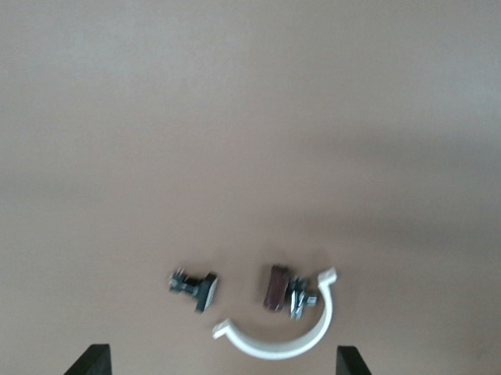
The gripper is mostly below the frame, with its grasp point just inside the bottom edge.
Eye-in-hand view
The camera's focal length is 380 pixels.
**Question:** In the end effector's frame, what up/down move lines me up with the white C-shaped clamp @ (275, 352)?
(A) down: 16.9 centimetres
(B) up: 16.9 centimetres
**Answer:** A

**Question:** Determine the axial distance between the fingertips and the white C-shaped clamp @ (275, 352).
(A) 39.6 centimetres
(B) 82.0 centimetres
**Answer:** A

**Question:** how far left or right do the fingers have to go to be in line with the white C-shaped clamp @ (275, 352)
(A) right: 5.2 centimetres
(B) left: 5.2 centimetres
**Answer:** A

